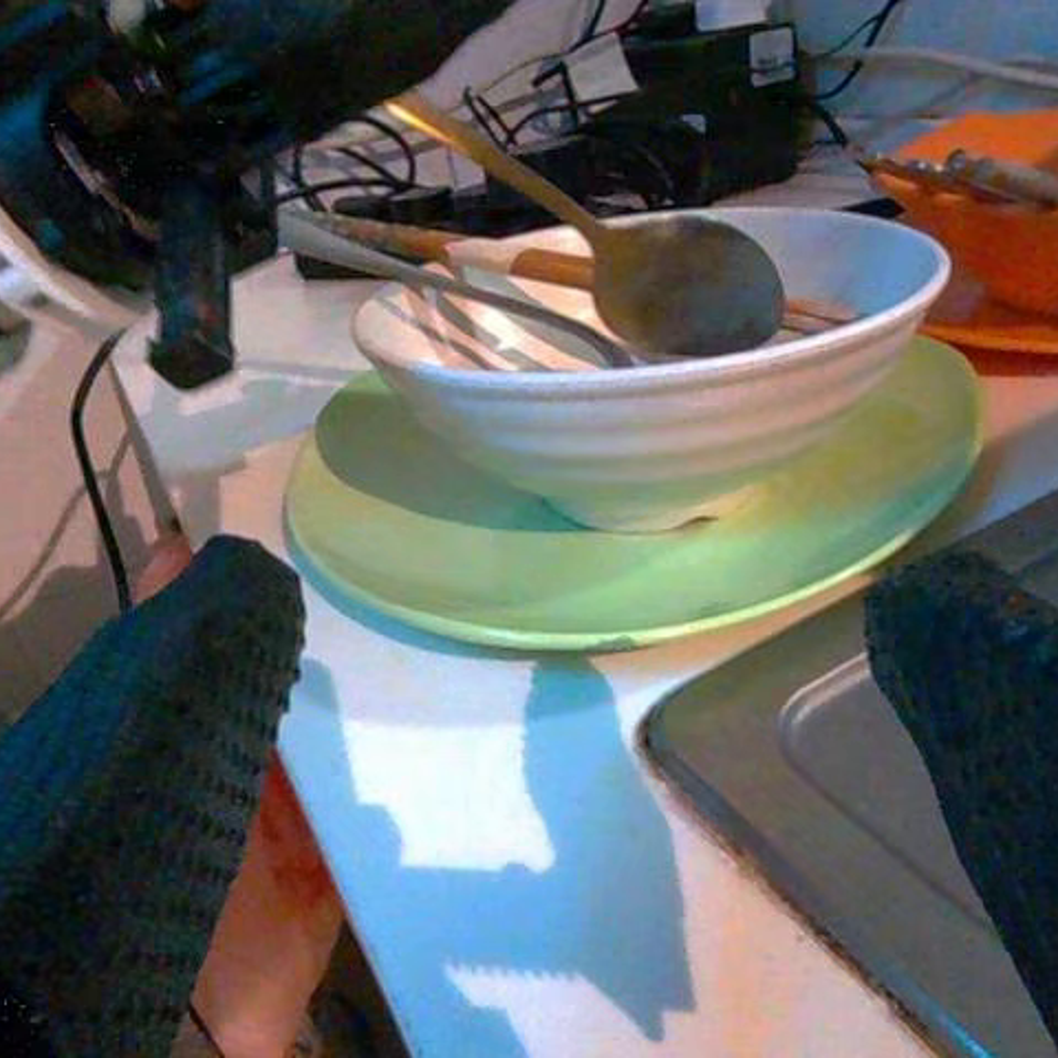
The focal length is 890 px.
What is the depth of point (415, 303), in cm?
26.7
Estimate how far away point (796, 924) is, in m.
0.146
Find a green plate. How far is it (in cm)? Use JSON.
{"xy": [413, 530], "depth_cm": 26.0}
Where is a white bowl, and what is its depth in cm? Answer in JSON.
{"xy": [657, 446], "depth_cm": 19.1}
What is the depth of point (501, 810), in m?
0.180
